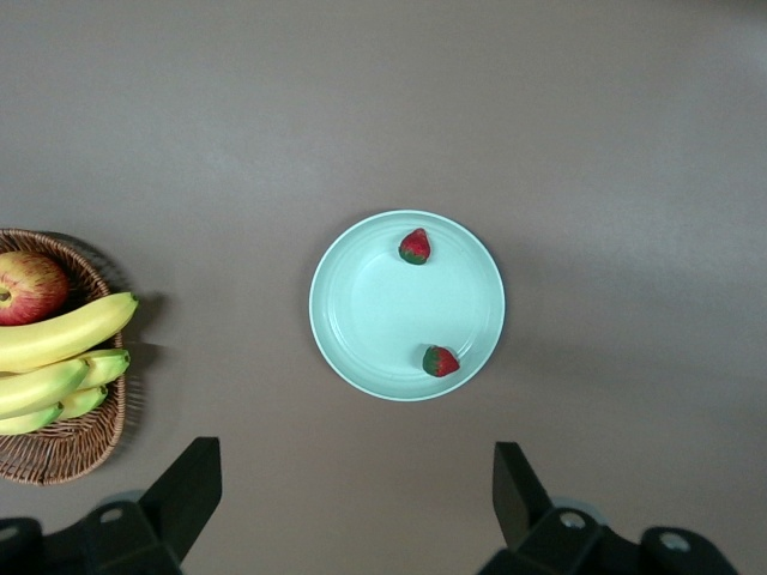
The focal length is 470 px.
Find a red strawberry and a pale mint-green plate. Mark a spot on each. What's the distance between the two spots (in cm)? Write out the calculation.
Red strawberry: pixel (414, 248), depth: about 45.6 cm
Pale mint-green plate: pixel (379, 308), depth: about 49.5 cm
Offset in the image plane: about 6.9 cm
Depth offset = 49.5 - 45.6 = 3.9 cm
Distance = sqrt(offset in the image plane^2 + depth offset^2) = sqrt(6.9^2 + 3.9^2) = 7.9 cm
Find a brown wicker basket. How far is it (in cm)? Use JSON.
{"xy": [65, 449], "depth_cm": 52.3}
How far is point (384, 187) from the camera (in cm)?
47.7
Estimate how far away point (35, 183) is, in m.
0.483
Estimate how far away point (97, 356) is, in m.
0.451
